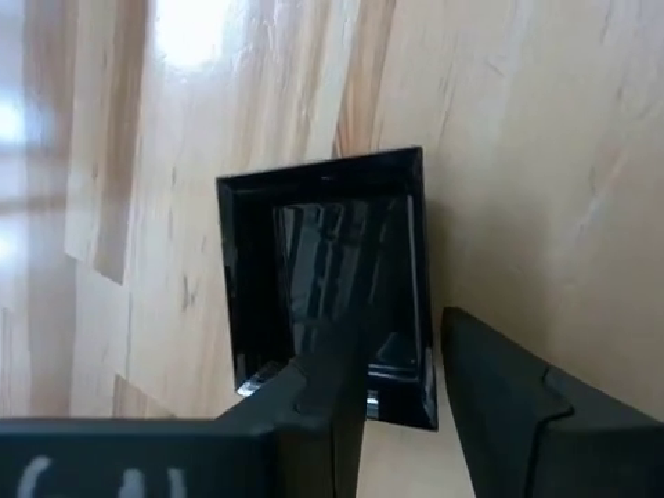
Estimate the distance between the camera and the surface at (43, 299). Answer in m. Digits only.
0.215

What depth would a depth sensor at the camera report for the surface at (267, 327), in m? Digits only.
0.127

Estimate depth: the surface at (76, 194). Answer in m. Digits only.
0.193

